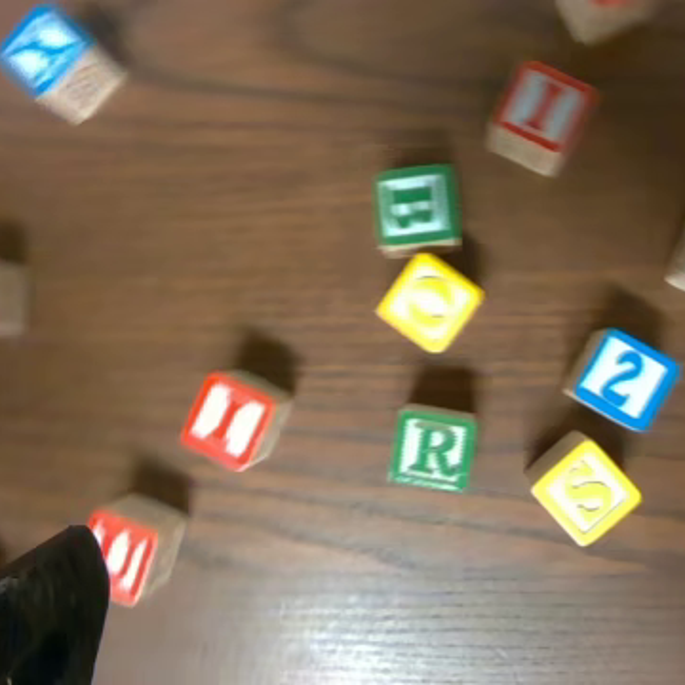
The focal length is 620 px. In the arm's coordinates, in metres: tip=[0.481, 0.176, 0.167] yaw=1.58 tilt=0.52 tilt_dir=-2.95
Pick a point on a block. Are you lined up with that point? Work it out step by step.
Block: at (432, 297)
Where the gripper would land: (435, 462)
Gap right in the picture ≈ 0.000 m
Gap up in the picture ≈ 0.063 m
Picture right, in the arm's axes = (cos(yaw), sin(yaw)) = (cos(1.58), sin(1.58)) = (-0.009, 1.000)
Picture up, in the arm's axes = (-sin(yaw), cos(yaw)) = (-1.000, -0.009)
Move = gap right · picture right + gap up · picture up = 0.000 · (-0.009, 1.000) + 0.063 · (-1.000, -0.009) = (-0.063, -0.001) m
Goal = tip + move = (0.481, 0.176) + (-0.063, -0.001) = (0.418, 0.175) m
Distance to move = √((-0.063)² + (-0.001)²) = 0.063 m
Lined up (within 0.02 m)? 0.063 ≥ 0.02, so no
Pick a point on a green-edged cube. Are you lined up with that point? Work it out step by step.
Green-edged cube: at (436, 430)
Where the gripper would land: (435, 462)
Gap right in the picture ≈ 0.001 m
Gap up in the picture ≈ 0.013 m
Picture right, in the arm's axes = (cos(yaw), sin(yaw)) = (cos(1.58), sin(1.58)) = (-0.009, 1.000)
Picture up, in the arm's axes = (-sin(yaw), cos(yaw)) = (-1.000, -0.009)
Move = gap right · picture right + gap up · picture up = 0.001 · (-0.009, 1.000) + 0.013 · (-1.000, -0.009) = (-0.013, 0.001) m
Goal = tip + move = (0.481, 0.176) + (-0.013, 0.001) = (0.468, 0.177) m
Distance to move = √((-0.013)² + 0.001²) = 0.013 m
Lined up (within 0.02 m)? 0.013 < 0.02, so yes
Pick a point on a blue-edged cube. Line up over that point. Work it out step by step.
Blue-edged cube: at (623, 377)
Where the gripper would land: (435, 462)
Gap right in the picture ≈ 0.070 m
Gap up in the picture ≈ 0.033 m
Picture right, in the arm's axes = (cos(yaw), sin(yaw)) = (cos(1.58), sin(1.58)) = (-0.009, 1.000)
Picture up, in the arm's axes = (-sin(yaw), cos(yaw)) = (-1.000, -0.009)
Move = gap right · picture right + gap up · picture up = 0.070 · (-0.009, 1.000) + 0.033 · (-1.000, -0.009) = (-0.034, 0.070) m
Goal = tip + move = (0.481, 0.176) + (-0.034, 0.070) = (0.447, 0.246) m
Distance to move = √((-0.034)² + 0.070²) = 0.078 m
Lined up before moving (within 0.02 m)? 0.078 ≥ 0.02, so no
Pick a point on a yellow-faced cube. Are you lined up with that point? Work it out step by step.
Yellow-faced cube: at (585, 491)
Where the gripper would land: (435, 462)
Gap right in the picture ≈ 0.056 m
Gap up in the picture ≈ -0.010 m
Picture right, in the arm's axes = (cos(yaw), sin(yaw)) = (cos(1.58), sin(1.58)) = (-0.009, 1.000)
Picture up, in the arm's axes = (-sin(yaw), cos(yaw)) = (-1.000, -0.009)
Move = gap right · picture right + gap up · picture up = 0.056 · (-0.009, 1.000) + (-0.010) · (-1.000, -0.009) = (0.009, 0.056) m
Goal = tip + move = (0.481, 0.176) + (0.009, 0.056) = (0.490, 0.232) m
Distance to move = √(0.009² + 0.056²) = 0.057 m
Lined up (within 0.02 m)? 0.057 ≥ 0.02, so no
